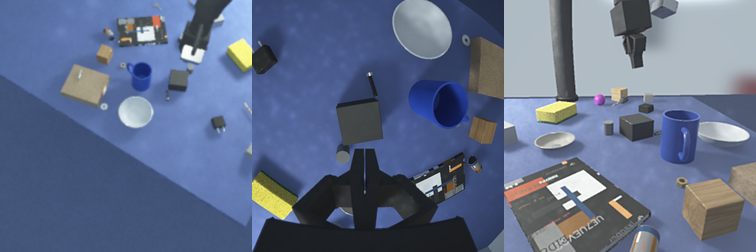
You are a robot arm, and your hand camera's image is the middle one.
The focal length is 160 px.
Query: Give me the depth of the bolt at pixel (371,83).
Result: Close to 25.6 centimeters.
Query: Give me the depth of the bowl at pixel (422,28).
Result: Close to 24.9 centimeters.
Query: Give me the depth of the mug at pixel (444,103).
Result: Close to 27.7 centimeters.
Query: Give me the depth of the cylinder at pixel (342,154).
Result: Close to 26.0 centimeters.
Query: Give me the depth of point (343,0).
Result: Close to 21.3 centimeters.
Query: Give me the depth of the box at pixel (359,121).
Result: Close to 23.7 centimeters.
